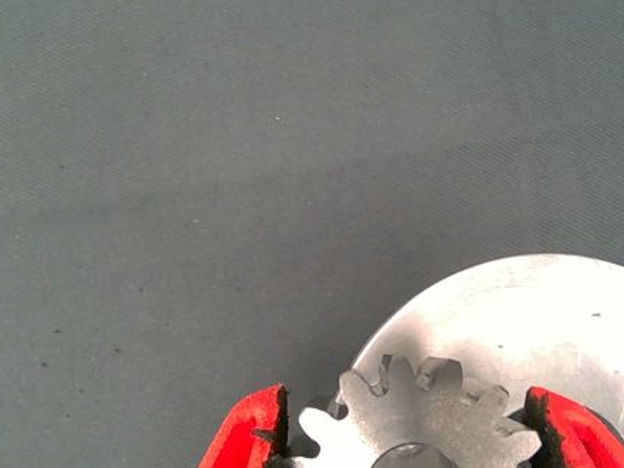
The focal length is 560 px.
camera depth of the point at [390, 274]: 0.17 m.
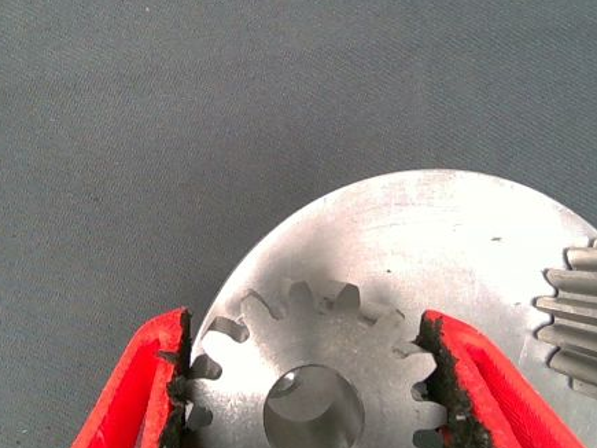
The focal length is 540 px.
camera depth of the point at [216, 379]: 0.08 m.
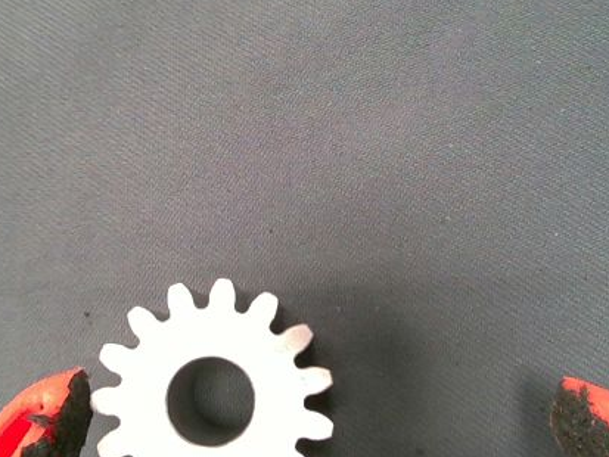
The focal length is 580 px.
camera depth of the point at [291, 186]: 0.13 m.
